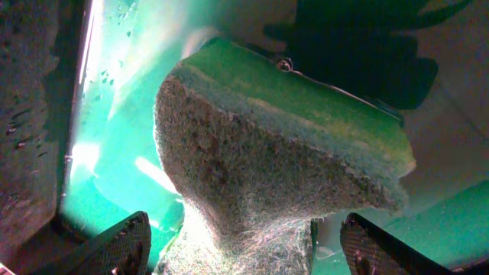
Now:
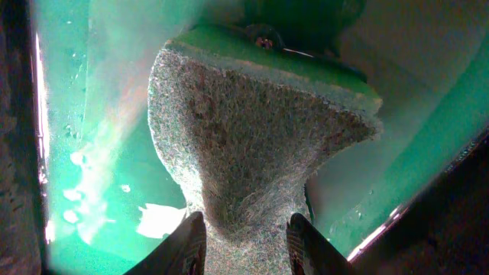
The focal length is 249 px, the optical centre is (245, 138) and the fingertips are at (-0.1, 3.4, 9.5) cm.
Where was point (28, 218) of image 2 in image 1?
[51, 165]
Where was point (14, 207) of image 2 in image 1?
[39, 153]
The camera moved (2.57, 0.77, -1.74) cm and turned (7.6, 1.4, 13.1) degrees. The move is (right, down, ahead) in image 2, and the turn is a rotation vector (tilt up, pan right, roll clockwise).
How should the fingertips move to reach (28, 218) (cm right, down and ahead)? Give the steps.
Same point in image 1: (51, 165)
Lens distortion: small
Without the rotation = (51, 165) rotated by (-7.6, -1.4, -13.1) degrees = (50, 247)
Shift in y = 247 - 218 = 29 px
Pixels from centre = 247 - 138 = 109 px
Depth = (focal length * move down - pixels from centre * move ahead) / shift = (249 * 0.77 - 109 * (-1.74)) / 29 = (191.73 - (-189.66)) / 29 = 381.39 / 29 = 13.2 cm
Right of the camera ~ -11.7 cm
Down from the camera ~ 4.3 cm
From the fingertips = (right, down, depth) - fingertips = (-11.7, 4.3, 13.2) - (-0.1, 3.4, 9.5) = (-11.6, 0.9, 3.7) cm
Between the fingers? no
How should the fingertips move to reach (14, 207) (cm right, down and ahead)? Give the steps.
Same point in image 1: (39, 153)
Lens distortion: small
Without the rotation = (39, 153) rotated by (-7.6, -1.4, -13.1) degrees = (35, 237)
Shift in y = 237 - 207 = 30 px
Pixels from centre = 237 - 138 = 99 px
Depth = (focal length * move down - pixels from centre * move ahead) / shift = (249 * 0.77 - 99 * (-1.74)) / 30 = (191.73 - (-172.26)) / 30 = 363.99 / 30 = 12.1 cm
Right of the camera ~ -11.4 cm
Down from the camera ~ 3.4 cm
From the fingertips = (right, down, depth) - fingertips = (-11.4, 3.4, 12.1) - (-0.1, 3.4, 9.5) = (-11.3, 0.0, 2.6) cm
Between the fingers? no
